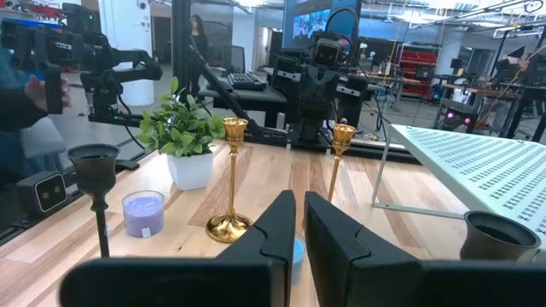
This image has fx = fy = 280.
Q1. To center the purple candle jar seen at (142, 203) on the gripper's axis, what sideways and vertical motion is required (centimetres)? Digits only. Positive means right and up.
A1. -18.8, -13.8

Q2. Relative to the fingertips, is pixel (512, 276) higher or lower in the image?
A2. lower

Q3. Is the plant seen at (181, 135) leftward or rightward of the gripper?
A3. left

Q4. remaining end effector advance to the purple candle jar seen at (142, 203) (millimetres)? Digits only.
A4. 235

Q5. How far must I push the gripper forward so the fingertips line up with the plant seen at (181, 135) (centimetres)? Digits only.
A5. 30.4

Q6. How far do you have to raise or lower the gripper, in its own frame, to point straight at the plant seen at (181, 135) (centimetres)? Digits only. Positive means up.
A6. -6.2

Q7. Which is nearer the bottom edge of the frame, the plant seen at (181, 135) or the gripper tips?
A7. the gripper tips

